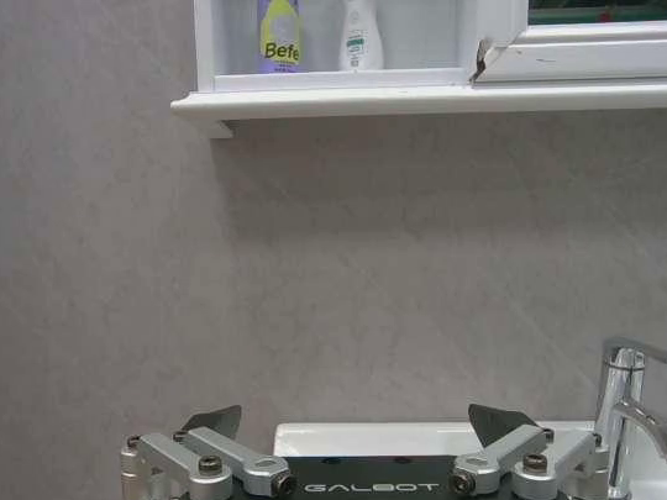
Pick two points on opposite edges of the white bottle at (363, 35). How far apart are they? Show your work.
True span ≈ 3.9 cm
Edges: (342, 35), (379, 35)
Span in the image = 379 - 342 = 37 px
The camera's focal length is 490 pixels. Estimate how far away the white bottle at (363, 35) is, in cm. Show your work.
Depth = focal length · true span / span in the image = 490 · 3.9 / 37 = 51.6 cm
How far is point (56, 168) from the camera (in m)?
0.60
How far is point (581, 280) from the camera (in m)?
0.59
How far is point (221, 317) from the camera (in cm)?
61.8
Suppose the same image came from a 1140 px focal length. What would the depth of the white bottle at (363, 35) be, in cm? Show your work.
Depth = focal length · true span / span in the image = 1140 · 3.9 / 37 = 120.2 cm
